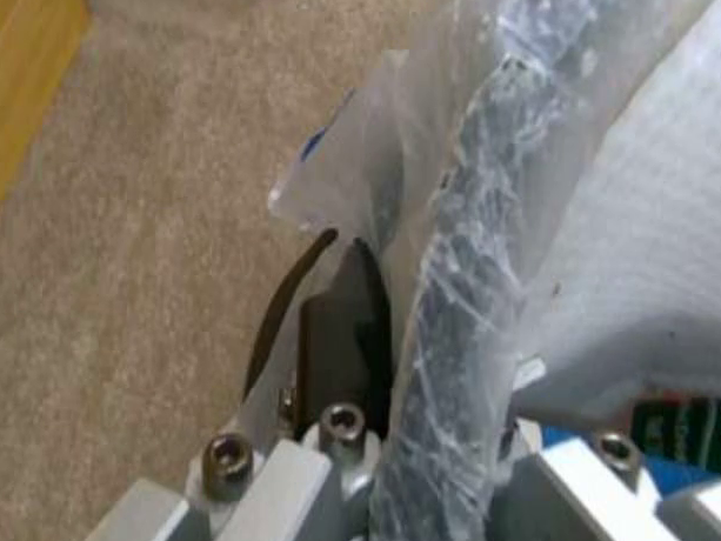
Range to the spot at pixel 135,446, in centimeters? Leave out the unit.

38.0

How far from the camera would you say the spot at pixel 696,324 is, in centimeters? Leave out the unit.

13.7

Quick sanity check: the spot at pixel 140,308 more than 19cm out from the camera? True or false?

True

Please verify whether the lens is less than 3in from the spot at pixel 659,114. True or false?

False

